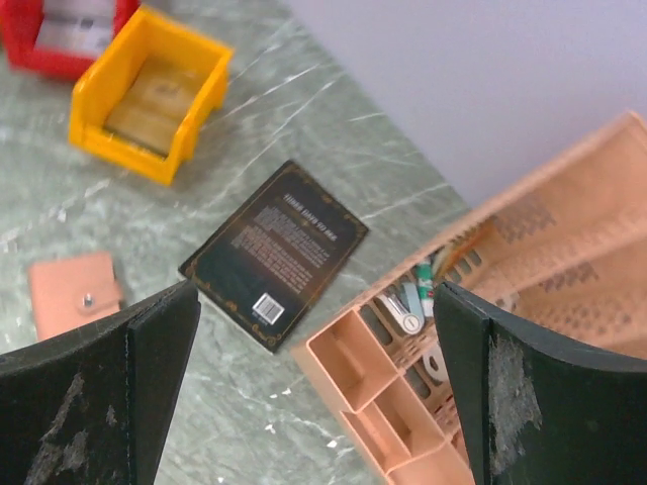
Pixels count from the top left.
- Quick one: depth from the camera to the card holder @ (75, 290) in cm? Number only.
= 40.6
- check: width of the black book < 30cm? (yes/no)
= yes
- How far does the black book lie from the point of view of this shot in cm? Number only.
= 47.8
